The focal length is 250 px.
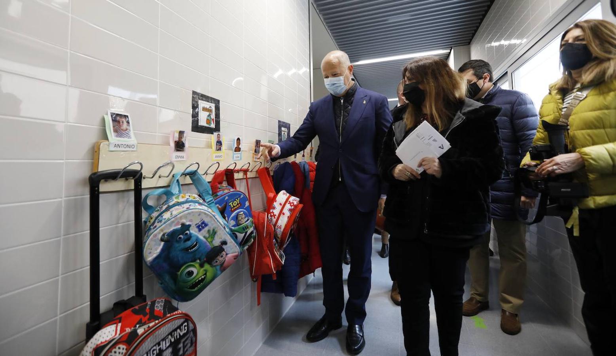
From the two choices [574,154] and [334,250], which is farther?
[334,250]

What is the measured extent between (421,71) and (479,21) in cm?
353

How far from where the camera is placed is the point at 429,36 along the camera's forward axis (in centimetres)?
388

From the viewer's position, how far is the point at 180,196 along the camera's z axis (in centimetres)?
83

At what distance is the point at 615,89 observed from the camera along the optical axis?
3.23 ft

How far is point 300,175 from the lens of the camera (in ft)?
5.55

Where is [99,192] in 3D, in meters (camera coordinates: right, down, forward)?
(-0.59, 0.04, 0.71)

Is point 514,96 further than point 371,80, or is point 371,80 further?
point 371,80

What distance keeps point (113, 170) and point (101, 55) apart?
34 centimetres

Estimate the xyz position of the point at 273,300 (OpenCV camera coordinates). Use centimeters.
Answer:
(-24, 84, 172)

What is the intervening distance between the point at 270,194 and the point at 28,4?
3.50 ft

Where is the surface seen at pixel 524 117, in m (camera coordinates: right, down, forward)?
(1.37, -0.38, 1.58)

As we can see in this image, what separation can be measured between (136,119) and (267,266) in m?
0.85

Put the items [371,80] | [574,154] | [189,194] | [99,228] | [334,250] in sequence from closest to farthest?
1. [99,228]
2. [189,194]
3. [574,154]
4. [334,250]
5. [371,80]

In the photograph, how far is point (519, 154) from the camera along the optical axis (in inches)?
65.7

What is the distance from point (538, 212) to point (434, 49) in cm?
409

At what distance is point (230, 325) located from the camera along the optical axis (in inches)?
50.1

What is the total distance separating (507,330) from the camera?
1602mm

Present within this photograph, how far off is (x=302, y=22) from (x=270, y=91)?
1132mm

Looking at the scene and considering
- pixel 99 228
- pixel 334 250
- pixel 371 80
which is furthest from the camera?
pixel 371 80

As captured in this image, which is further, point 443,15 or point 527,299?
point 443,15

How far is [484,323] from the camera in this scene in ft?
5.64

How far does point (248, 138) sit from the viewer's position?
1433 millimetres
